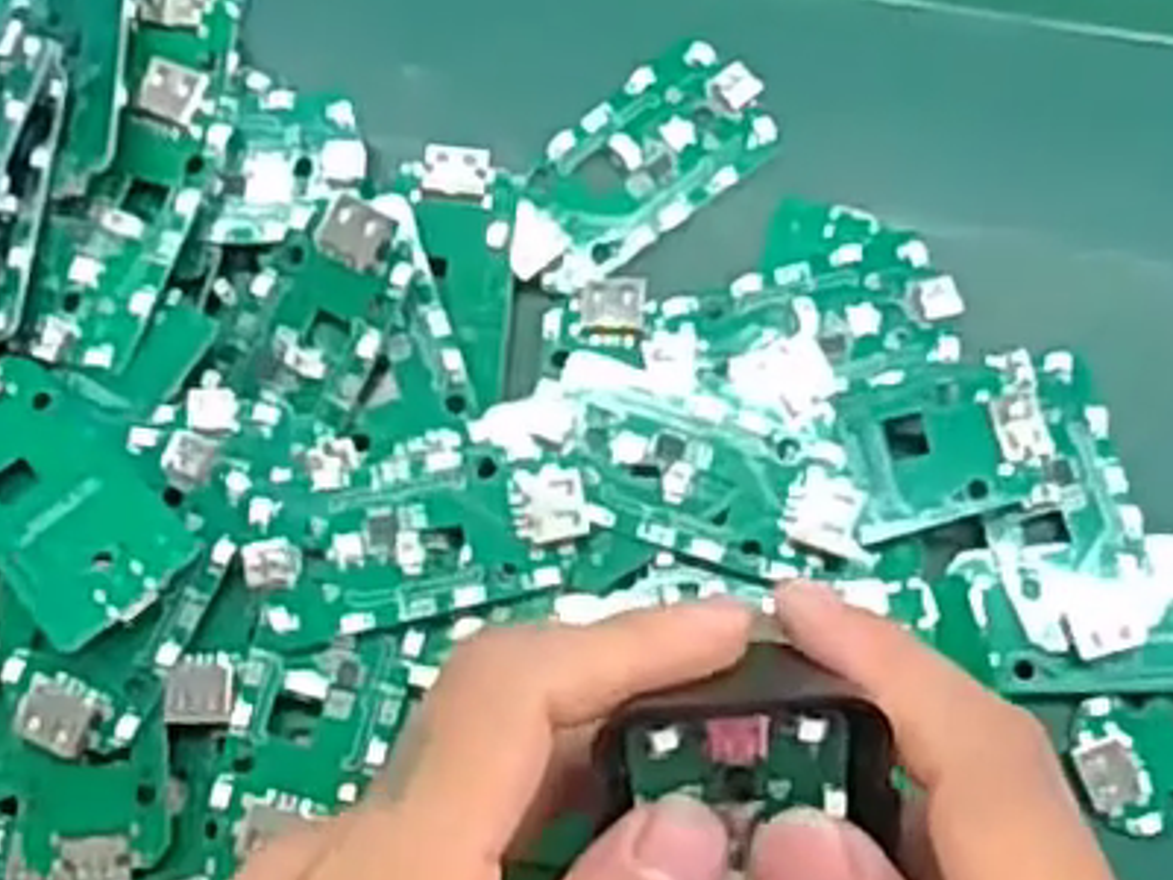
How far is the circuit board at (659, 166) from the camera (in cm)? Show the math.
Opposite edges: (512, 271), (761, 80)
Actual span: about 6.6 cm
Span in the image = sqrt((761 - 512)^2 + (271 - 80)^2) = 314 px
Focal length: about 1710 px
Depth = focal length * actual span / span in the image = 1710 * 6.6 / 314 = 35.9 cm
